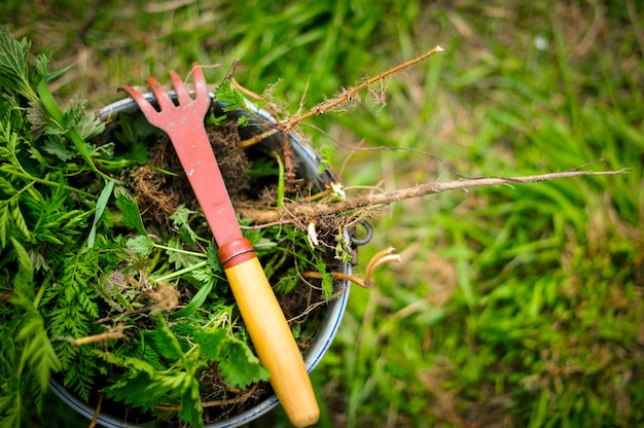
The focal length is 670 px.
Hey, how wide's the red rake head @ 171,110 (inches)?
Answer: I'd say 2.3 inches.
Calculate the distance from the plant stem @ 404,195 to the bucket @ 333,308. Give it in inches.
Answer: Just about 4.2 inches.
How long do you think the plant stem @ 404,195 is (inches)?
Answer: It's 11.9 inches long.
